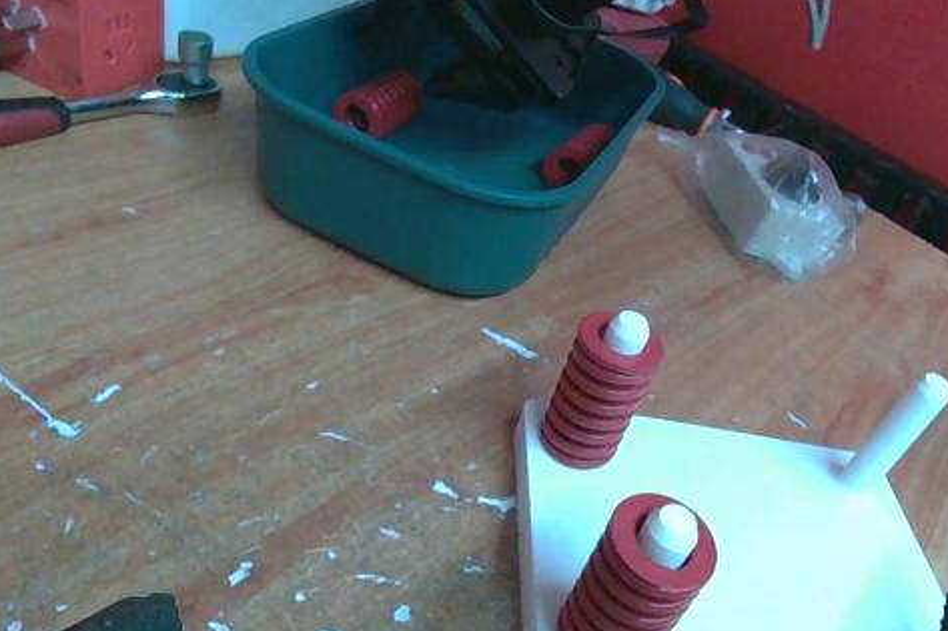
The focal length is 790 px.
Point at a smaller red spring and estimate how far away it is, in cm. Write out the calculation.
Position in the image: (626, 605)
Opposite edges: (589, 560), (676, 621)
Span in pixels = sqrt((676 - 589)^2 + (621 - 560)^2) = 106 px
Actual span: about 2.7 cm
Depth = focal length * actual span / span in pixels = 790 * 2.7 / 106 = 20.1 cm
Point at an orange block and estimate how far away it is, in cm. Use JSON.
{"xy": [83, 1], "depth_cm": 35.5}
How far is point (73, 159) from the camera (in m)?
0.352
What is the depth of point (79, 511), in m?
0.229
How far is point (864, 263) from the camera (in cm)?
52.3
